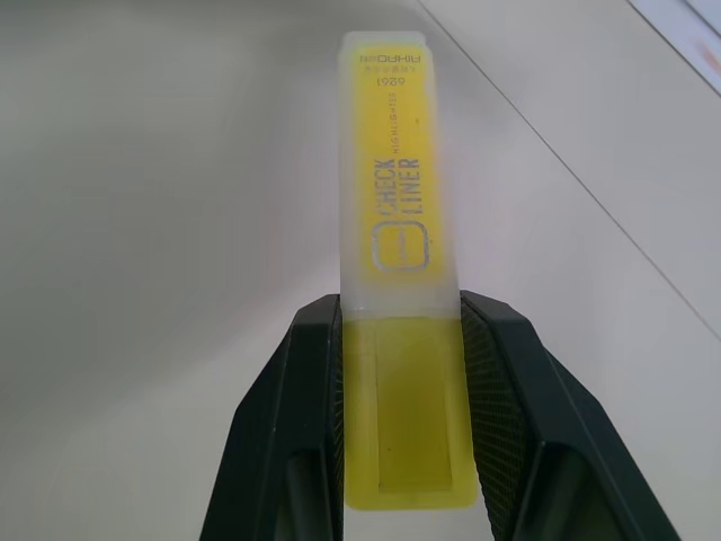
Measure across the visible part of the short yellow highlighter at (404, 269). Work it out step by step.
Actual span ≈ 2.3 cm
Opposite edges: (342, 271), (455, 269)
Span in pixels = sqrt((455 - 342)^2 + (271 - 269)^2) = 113 px
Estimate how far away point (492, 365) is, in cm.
7.0
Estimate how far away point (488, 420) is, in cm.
7.1
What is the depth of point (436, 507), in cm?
7.8
